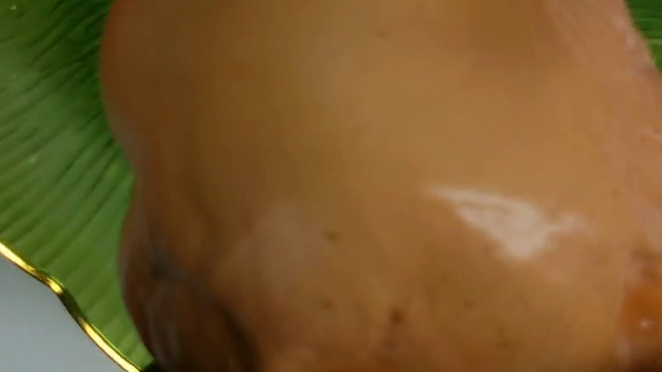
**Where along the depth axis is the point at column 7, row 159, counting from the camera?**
Approx. 22.9 centimeters

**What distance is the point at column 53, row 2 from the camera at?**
Approx. 23.2 centimeters

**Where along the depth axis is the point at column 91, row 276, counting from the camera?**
Approx. 22.5 centimeters

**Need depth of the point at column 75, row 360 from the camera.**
Approx. 26.8 centimeters

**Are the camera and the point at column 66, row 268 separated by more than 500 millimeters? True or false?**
False

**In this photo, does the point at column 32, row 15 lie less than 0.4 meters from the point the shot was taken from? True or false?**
True

